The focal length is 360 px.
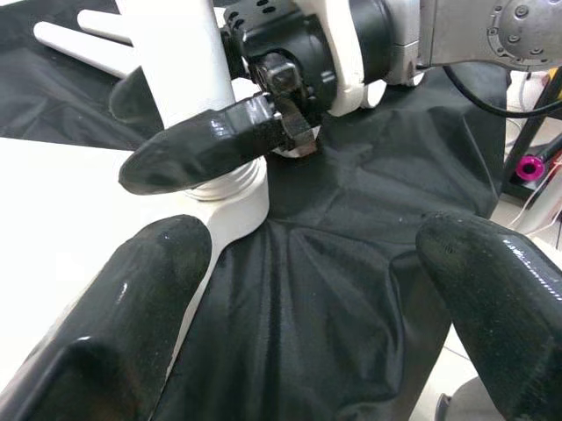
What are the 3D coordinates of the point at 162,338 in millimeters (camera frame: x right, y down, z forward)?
(-23, 25, 69)

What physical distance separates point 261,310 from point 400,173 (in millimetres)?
143

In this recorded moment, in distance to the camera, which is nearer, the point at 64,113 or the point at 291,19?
the point at 291,19

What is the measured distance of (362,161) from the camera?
0.275 m

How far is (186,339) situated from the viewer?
0.663ft

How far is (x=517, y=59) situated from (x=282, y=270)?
164 mm

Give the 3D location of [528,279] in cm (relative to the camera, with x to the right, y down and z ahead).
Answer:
(4.4, 1.3, 6.3)

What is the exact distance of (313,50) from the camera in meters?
0.152

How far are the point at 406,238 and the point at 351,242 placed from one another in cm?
3.5

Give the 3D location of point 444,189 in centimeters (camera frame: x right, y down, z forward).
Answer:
(11.4, -1.4, 25.0)

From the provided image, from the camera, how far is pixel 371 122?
30.3 centimetres

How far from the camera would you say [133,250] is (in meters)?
0.072

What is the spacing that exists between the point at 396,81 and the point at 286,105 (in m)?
0.073

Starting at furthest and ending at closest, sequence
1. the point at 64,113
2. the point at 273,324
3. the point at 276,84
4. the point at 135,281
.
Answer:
the point at 64,113 → the point at 273,324 → the point at 276,84 → the point at 135,281

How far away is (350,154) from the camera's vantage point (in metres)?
0.282

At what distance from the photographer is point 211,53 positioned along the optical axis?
154 mm

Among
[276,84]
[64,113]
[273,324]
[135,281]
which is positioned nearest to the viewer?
[135,281]

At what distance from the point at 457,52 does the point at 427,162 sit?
4.03 inches

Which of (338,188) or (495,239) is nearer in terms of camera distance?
(495,239)

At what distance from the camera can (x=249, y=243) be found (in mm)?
240

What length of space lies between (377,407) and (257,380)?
6.3cm

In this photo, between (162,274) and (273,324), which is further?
(273,324)

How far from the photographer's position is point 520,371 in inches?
2.40
